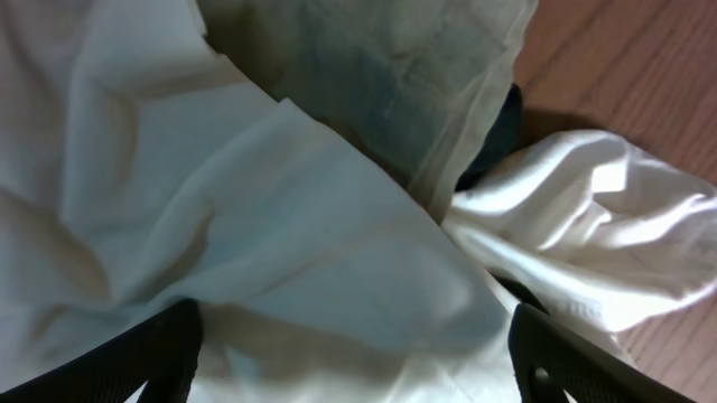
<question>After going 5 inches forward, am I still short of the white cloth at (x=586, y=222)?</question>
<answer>no</answer>
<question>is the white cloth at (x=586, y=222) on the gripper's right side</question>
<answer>yes</answer>
